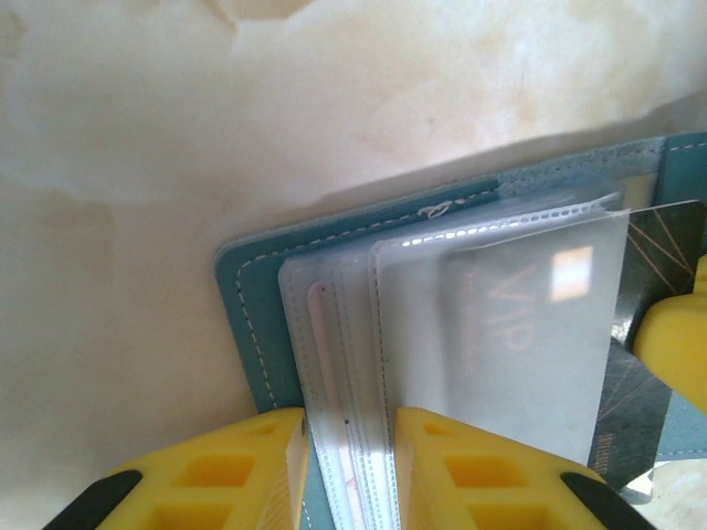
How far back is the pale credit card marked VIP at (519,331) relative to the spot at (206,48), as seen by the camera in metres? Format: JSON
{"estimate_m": 0.027}
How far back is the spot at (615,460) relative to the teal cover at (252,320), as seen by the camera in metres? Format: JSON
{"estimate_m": 0.036}
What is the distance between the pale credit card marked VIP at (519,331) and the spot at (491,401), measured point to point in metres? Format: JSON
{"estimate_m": 0.018}
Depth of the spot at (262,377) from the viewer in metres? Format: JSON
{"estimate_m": 0.085}
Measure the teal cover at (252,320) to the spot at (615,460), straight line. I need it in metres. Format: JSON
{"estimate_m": 0.105}
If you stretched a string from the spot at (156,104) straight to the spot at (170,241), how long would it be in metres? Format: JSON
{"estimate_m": 0.022}
